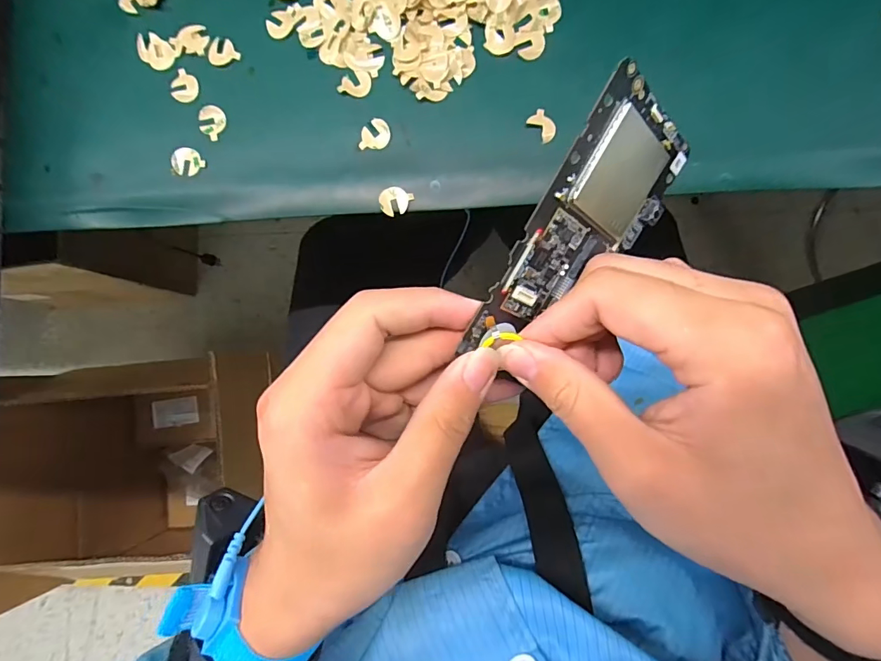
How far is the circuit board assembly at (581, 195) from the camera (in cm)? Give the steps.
Edges: (631, 59), (458, 355)
True size: about 14.1 cm
Apparent size = sqrt((631 - 458)^2 + (355 - 59)^2) = 343 px
Focal length: about 460 px
Depth = focal length * true size / apparent size = 460 * 14.1 / 343 = 18.9 cm
